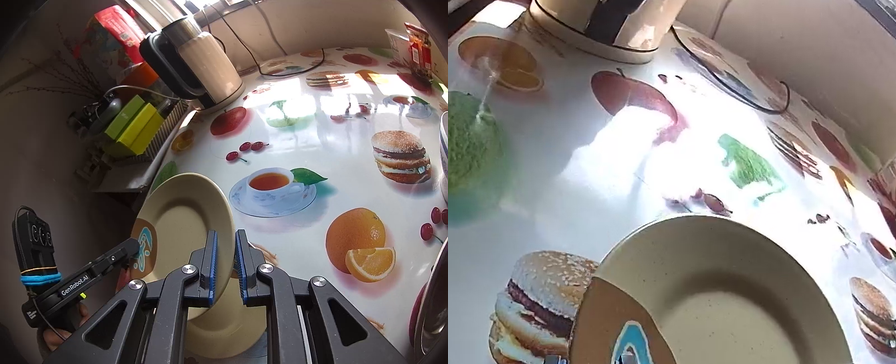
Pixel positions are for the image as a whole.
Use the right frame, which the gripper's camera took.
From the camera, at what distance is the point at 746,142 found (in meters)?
0.422

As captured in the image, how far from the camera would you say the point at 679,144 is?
0.346 m

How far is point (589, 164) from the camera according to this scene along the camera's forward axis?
0.269 meters

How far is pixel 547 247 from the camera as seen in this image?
208 millimetres

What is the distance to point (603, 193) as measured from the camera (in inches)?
10.11

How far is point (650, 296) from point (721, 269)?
3.9 cm

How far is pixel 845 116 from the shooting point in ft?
2.403

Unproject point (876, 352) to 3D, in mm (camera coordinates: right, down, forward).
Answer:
(197, 141, 323)

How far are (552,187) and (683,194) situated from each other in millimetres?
102

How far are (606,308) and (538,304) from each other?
0.240 feet

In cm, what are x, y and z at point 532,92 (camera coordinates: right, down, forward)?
(-10.0, -7.0, 29.0)

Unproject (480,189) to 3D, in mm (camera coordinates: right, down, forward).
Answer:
(-104, 1, 209)

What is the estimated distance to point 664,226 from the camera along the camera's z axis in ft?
0.524

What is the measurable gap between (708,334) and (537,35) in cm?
31.4

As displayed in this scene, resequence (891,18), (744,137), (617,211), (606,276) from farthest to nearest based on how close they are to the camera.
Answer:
(891,18), (744,137), (617,211), (606,276)

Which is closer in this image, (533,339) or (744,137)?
(533,339)

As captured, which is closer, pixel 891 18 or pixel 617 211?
pixel 617 211

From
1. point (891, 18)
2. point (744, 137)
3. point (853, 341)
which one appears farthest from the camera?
point (891, 18)

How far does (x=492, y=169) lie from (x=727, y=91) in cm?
33.8

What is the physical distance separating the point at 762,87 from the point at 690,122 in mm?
250

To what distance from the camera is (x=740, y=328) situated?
6.44 inches

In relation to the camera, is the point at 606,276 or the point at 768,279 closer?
the point at 606,276

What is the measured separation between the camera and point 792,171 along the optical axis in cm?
44.1
